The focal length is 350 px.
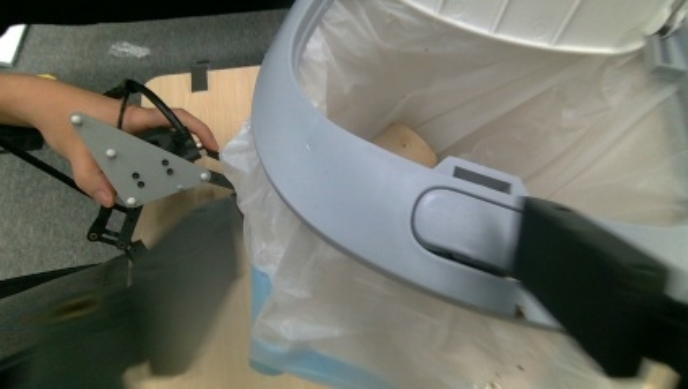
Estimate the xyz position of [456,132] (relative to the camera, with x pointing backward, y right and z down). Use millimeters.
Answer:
(-296, 95, -52)

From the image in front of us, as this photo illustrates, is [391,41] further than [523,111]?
No

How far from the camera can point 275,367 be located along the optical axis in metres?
0.17

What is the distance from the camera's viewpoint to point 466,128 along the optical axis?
11.44 inches

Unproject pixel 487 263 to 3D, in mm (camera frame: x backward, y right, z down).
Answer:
(-102, 42, 20)

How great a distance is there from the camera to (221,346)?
31.1 centimetres

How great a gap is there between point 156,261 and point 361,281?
7.3 centimetres

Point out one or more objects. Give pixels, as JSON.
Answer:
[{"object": "clear bag", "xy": [520, 104]}]

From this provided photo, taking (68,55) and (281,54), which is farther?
(68,55)

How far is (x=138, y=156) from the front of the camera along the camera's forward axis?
0.25 metres

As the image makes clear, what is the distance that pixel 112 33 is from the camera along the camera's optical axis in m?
1.39

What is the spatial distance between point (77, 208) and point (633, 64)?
1294 millimetres

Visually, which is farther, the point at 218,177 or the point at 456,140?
the point at 218,177

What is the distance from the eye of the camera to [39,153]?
3.738ft

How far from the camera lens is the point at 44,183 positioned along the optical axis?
3.542 feet

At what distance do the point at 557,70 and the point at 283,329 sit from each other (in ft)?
0.71

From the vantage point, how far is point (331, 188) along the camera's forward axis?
0.11 m

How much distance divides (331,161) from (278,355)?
4.14 inches
